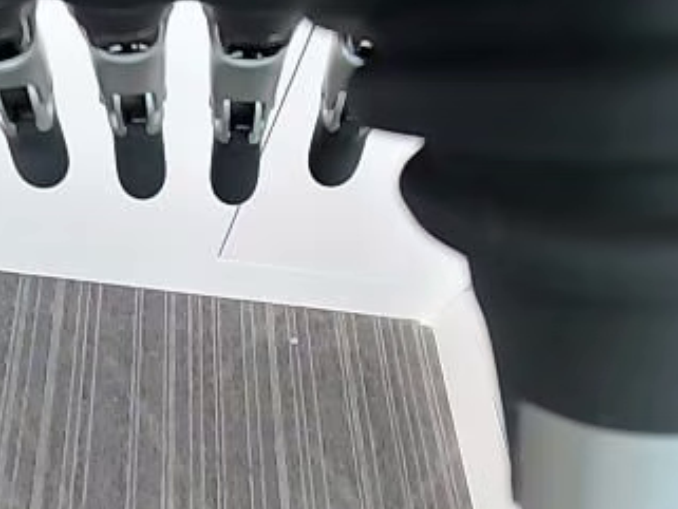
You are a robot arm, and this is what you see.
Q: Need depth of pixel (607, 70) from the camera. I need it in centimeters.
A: about 5.1 centimeters
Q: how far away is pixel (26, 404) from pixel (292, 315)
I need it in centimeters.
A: about 39.7 centimeters
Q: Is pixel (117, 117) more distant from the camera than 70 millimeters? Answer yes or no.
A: yes
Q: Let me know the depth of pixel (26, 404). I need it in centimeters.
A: about 74.0 centimeters
